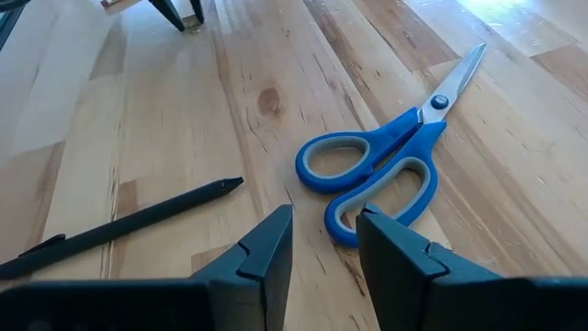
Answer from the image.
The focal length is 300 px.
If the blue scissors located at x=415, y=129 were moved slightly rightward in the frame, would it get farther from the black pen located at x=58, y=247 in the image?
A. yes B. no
A
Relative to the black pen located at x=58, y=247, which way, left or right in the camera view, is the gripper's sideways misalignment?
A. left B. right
B
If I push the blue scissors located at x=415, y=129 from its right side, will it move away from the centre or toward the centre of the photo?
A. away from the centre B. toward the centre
B
